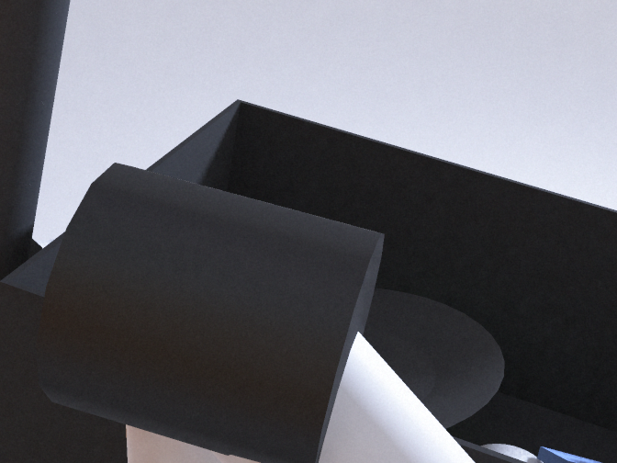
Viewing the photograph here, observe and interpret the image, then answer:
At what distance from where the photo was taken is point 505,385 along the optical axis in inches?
40.92

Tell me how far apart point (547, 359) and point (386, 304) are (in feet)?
0.558

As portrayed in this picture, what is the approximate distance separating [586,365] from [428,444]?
67.3 cm

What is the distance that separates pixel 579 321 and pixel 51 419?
510mm

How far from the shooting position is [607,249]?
950mm

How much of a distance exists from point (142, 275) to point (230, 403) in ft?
0.160

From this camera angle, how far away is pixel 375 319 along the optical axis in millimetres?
962

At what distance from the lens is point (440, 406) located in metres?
0.824

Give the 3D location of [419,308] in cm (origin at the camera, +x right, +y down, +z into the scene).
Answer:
(10.0, 7.0, 96.5)

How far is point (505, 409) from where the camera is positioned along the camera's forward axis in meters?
1.021

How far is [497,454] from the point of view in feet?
1.984

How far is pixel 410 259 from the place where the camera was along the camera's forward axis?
1018mm

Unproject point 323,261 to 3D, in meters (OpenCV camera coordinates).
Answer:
(0.005, 0.009, 0.335)

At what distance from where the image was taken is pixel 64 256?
1.099ft

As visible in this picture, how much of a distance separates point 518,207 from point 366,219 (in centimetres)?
14.5

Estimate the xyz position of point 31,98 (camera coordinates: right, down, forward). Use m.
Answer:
(-0.186, -0.089, 0.711)

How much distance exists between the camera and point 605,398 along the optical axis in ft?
3.313
